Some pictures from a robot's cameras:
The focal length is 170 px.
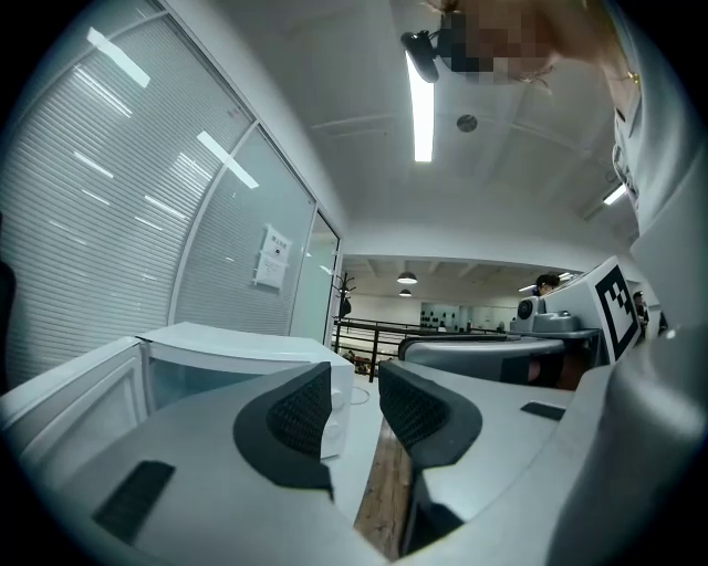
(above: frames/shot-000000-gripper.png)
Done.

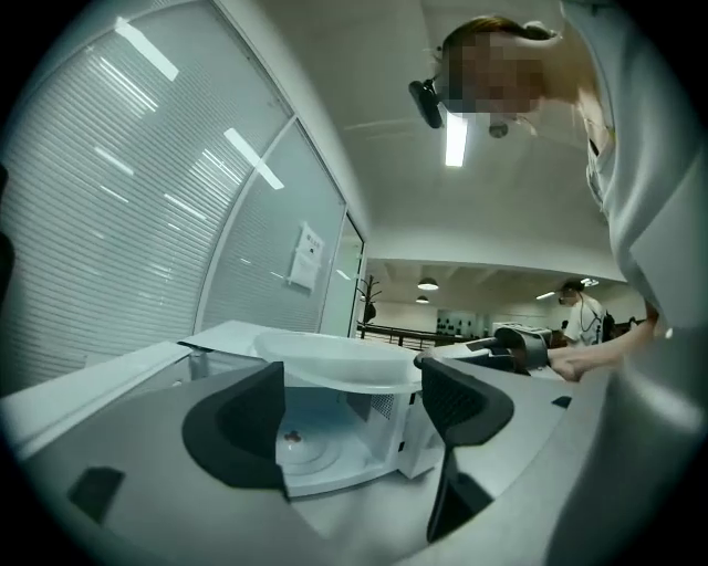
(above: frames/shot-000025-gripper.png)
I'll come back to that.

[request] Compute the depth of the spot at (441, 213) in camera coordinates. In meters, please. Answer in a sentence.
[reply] Looking through the camera, the spot at (441, 213) is about 2.49 m away.
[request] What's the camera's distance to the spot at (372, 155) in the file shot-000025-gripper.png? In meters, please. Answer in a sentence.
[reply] The distance from the camera to the spot at (372, 155) in the file shot-000025-gripper.png is 2.22 m.
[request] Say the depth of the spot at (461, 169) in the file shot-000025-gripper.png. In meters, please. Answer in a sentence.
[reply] In camera coordinates, the spot at (461, 169) in the file shot-000025-gripper.png has a depth of 2.08 m.
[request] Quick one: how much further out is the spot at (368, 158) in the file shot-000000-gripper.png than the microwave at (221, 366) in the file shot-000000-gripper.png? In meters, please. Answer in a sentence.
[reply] How much farther the spot at (368, 158) in the file shot-000000-gripper.png is than the microwave at (221, 366) in the file shot-000000-gripper.png from the camera: 2.03 m.
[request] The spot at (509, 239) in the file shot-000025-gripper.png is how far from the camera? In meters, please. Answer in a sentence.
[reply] The camera sees the spot at (509, 239) in the file shot-000025-gripper.png at a depth of 2.03 m.
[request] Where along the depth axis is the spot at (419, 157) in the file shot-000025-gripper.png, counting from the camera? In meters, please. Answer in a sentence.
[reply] Seen from the camera, the spot at (419, 157) in the file shot-000025-gripper.png lies at a depth of 2.07 m.
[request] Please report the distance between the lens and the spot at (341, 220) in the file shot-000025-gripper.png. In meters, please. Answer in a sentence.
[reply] Measured from the camera, the spot at (341, 220) in the file shot-000025-gripper.png is 1.78 m away.
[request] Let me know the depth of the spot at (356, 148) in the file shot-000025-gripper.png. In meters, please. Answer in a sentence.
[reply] The camera sees the spot at (356, 148) in the file shot-000025-gripper.png at a depth of 1.95 m.
